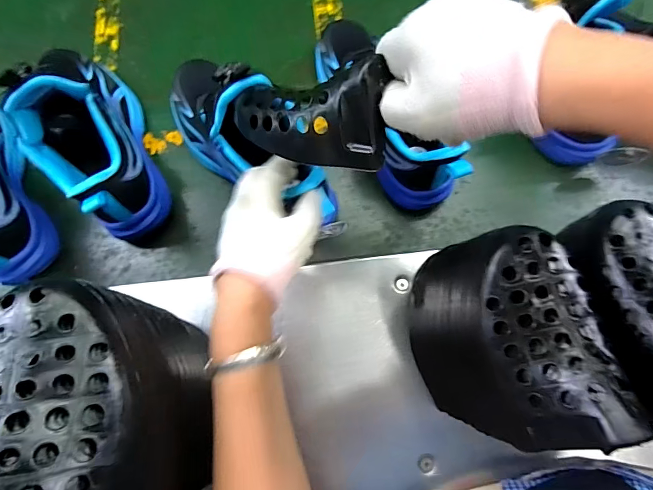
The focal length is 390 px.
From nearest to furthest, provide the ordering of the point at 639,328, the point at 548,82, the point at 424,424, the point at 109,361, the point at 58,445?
1. the point at 548,82
2. the point at 58,445
3. the point at 109,361
4. the point at 639,328
5. the point at 424,424

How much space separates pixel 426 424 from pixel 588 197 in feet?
1.090

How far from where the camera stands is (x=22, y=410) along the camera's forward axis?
0.201 meters

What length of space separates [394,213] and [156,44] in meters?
0.389

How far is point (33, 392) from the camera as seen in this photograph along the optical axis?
0.206 m

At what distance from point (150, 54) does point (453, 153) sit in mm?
420

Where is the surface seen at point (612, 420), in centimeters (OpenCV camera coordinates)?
(16.4, 10.0, 22.6)

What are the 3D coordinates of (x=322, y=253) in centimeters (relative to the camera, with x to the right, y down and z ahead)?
(-0.4, 0.9, 44.9)

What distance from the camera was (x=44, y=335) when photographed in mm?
218

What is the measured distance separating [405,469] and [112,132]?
0.459 meters

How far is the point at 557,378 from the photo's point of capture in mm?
246

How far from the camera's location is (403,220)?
0.466 m

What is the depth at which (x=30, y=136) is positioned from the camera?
0.366 m

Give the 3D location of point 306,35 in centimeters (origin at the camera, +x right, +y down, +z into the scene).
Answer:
(-2.8, -28.8, 53.6)

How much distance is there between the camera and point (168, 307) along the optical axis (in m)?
0.401

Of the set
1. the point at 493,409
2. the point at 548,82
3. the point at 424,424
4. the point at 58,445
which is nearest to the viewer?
the point at 548,82

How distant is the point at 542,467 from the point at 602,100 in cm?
36.7

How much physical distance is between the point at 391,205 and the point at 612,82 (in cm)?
31.3

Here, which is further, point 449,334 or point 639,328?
point 449,334

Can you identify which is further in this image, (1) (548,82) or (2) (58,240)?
(2) (58,240)

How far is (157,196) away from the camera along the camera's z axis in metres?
0.434

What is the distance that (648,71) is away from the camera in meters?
0.155

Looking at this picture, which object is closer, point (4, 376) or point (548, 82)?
point (548, 82)
